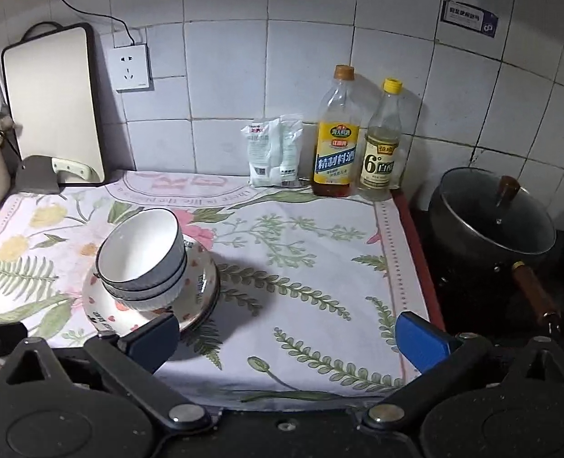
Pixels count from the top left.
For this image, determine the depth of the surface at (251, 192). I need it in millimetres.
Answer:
684
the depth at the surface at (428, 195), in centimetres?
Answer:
73.2
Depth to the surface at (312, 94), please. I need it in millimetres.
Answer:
605
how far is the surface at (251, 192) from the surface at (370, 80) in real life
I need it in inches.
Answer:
12.7
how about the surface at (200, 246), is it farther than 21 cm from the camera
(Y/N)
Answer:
Y
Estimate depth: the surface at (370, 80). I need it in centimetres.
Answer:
57.6
